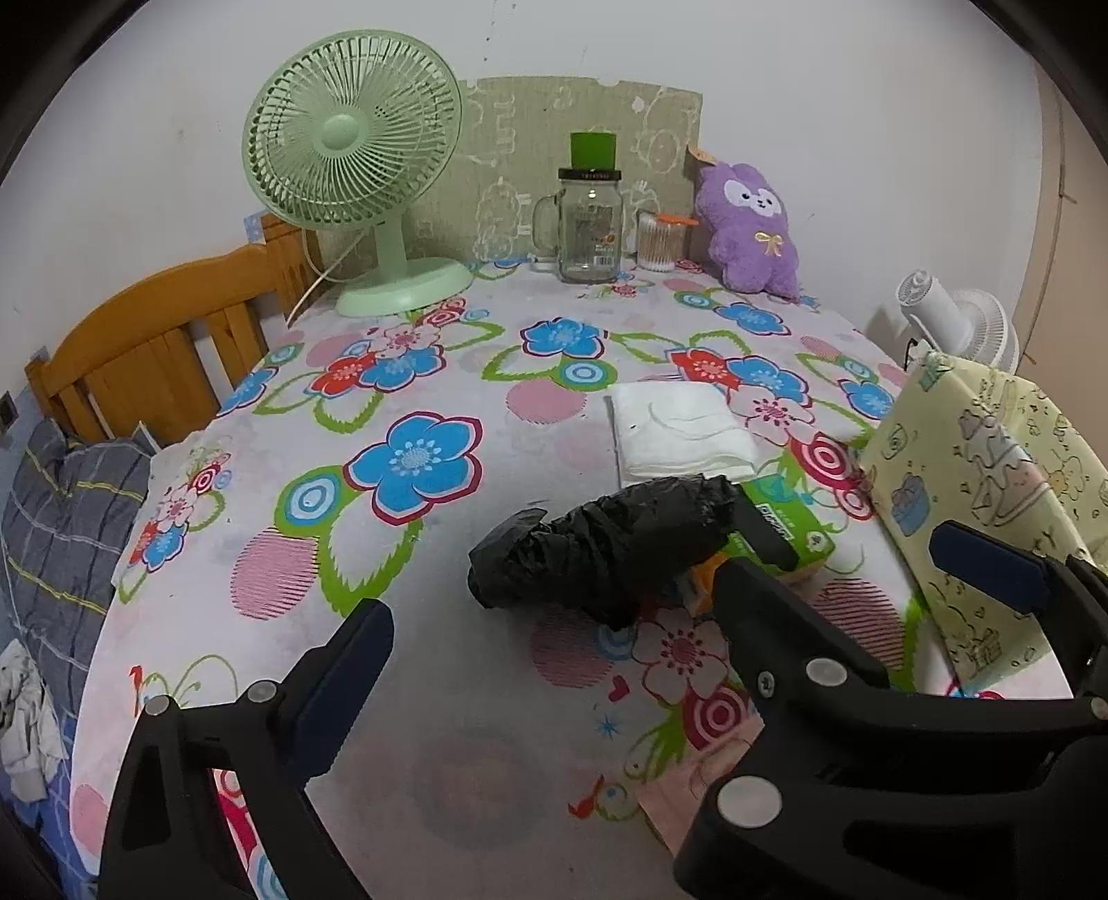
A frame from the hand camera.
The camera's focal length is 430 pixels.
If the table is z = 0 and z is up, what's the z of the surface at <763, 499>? about 23 mm
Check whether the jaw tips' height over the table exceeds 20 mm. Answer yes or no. yes
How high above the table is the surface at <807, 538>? about 25 mm
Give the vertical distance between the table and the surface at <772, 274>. about 30 mm
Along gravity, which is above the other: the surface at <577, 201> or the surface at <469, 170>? the surface at <469, 170>
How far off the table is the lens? about 158 mm
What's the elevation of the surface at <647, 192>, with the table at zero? about 103 mm
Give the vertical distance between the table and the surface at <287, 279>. about 38 mm
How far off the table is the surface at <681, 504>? about 48 mm
